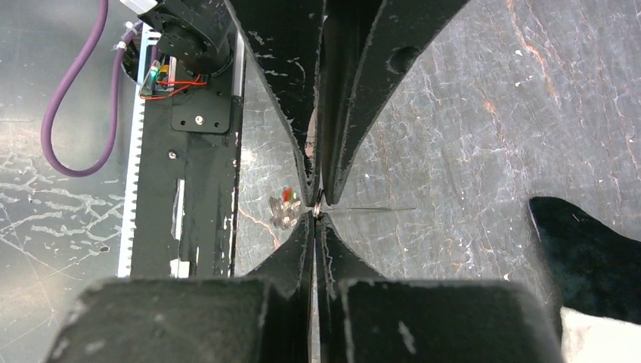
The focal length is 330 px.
Q: Which is at a greater distance from the camera, pixel column 298, row 50 or pixel column 158, row 52? Reply in plain English.
A: My answer is pixel column 158, row 52.
Q: Range to pixel column 398, row 263, in cm? Reply in plain English.
A: Pixel column 398, row 263 sits about 41.1 centimetres away.
Q: Please estimate how far pixel column 583, row 290 lies from pixel column 102, row 77. (Unit: cm) Reply in plain English.
A: It's about 61.3 centimetres.
Q: How far into the scene is pixel column 583, row 290, counting from the camera, in cm? Reply in plain English.
A: Its depth is about 36.2 centimetres.
Q: What's the z-distance of pixel column 102, row 77 from the camera, in cm? Reply in plain English.
A: Its depth is about 39.4 centimetres.
Q: Need depth of pixel column 24, row 234 from the camera. (Unit: cm) Reply in plain English.
A: It's about 36.6 centimetres away.
